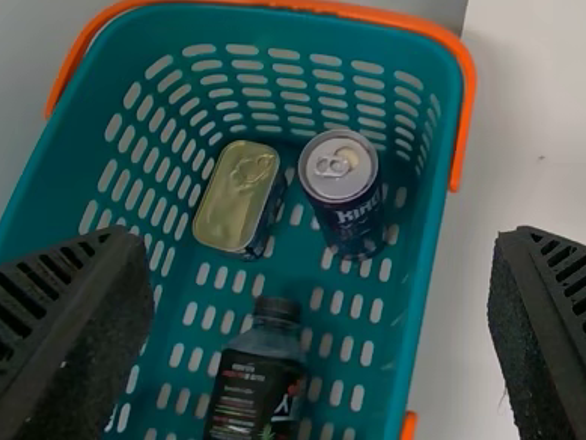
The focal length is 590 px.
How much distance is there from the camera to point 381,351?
50.3 cm

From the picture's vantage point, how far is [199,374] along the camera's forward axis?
0.529 metres

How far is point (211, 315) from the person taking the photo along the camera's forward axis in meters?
0.543

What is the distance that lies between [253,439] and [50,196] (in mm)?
219

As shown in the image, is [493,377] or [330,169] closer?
[493,377]

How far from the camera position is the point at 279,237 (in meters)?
0.553

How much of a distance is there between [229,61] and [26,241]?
0.682ft

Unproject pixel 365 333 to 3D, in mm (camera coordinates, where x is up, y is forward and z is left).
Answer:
(-98, 511, -63)

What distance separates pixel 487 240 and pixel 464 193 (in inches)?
1.40

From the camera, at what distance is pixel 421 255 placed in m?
0.316

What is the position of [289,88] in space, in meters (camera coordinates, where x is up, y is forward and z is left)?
(0.113, 0.501, 0.002)

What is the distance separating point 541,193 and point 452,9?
0.278 metres

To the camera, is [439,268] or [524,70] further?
[524,70]

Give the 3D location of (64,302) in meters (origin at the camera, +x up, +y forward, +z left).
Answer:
(-0.013, 0.098, 0.036)

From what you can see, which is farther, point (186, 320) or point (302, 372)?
point (186, 320)

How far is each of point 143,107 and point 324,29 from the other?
0.157 meters

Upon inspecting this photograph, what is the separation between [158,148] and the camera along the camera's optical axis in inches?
19.69

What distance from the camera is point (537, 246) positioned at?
0.348 feet

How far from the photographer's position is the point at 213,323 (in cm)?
54.1

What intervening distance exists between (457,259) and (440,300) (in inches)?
1.14

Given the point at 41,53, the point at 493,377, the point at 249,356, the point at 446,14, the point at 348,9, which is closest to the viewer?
the point at 493,377

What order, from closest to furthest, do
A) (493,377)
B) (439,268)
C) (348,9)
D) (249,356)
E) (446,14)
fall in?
(493,377) < (439,268) < (348,9) < (249,356) < (446,14)

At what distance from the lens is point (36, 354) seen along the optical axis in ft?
0.286
